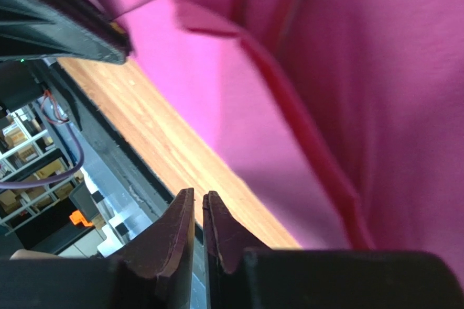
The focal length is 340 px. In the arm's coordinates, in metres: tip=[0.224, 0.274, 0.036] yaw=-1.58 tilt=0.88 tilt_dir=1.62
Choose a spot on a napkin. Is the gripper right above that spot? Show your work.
Napkin: at (419, 127)
Where the gripper would land: (234, 167)
Offset right in the image ≈ 0.053 m
Offset up in the image ≈ 0.075 m
Image right, in the arm's axes = (cos(yaw), sin(yaw)) = (cos(-1.58), sin(-1.58)) = (-0.009, -1.000)
Image up, in the arm's axes = (-sin(yaw), cos(yaw)) = (1.000, -0.009)
Move = offset right × image right + offset up × image up = 0.053 × (-0.009, -1.000) + 0.075 × (1.000, -0.009) = (0.075, -0.054) m
New position = tip + move = (0.224, 0.274) + (0.075, -0.054) = (0.299, 0.220) m
Distance to move = √(0.075² + (-0.054)²) = 0.092 m
Lined up (within 0.02 m)? 0.092 ≥ 0.02, so no
